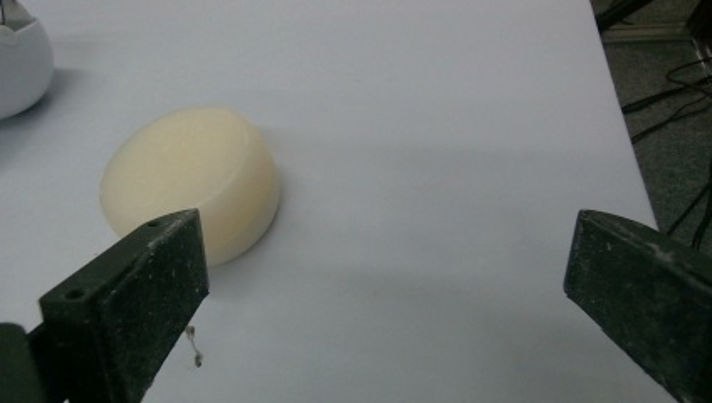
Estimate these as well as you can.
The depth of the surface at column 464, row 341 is 0.118 meters.
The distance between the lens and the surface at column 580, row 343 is 0.112 meters.
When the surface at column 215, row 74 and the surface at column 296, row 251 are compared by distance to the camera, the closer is the surface at column 296, row 251.
